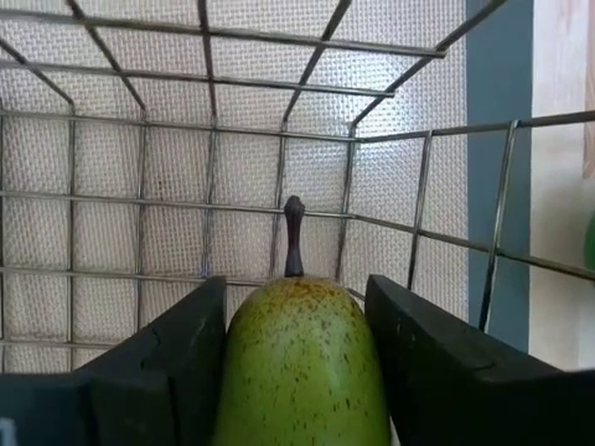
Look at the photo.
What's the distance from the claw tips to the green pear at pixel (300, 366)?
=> 3.1 cm
